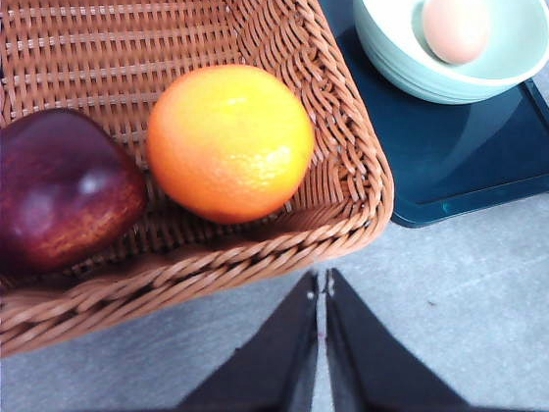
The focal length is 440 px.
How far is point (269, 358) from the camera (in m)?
0.082
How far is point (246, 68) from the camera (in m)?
0.211
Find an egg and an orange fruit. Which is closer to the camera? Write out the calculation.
Egg: pixel (456, 19), depth ≈ 33.1 cm
Orange fruit: pixel (229, 141), depth ≈ 18.8 cm
Comparison: 18.8 < 33.1
Closer: orange fruit
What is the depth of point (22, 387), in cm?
19.1
